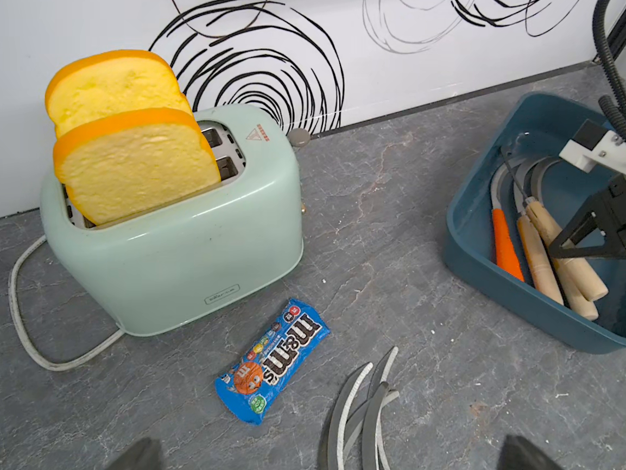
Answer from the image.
Is the orange handle at pixel (508, 255) beyond where the jaws end up after a 0.5 metres advance along their pointing direction? (Y/N)
N

How far is the wooden handle at pixel (591, 287) beyond where the jaws currently end, along the gripper axis? [metres]
roughly 0.29 metres

Quick one: is the orange handle at pixel (508, 255) leftward of the tool tip? (Y/N)
N

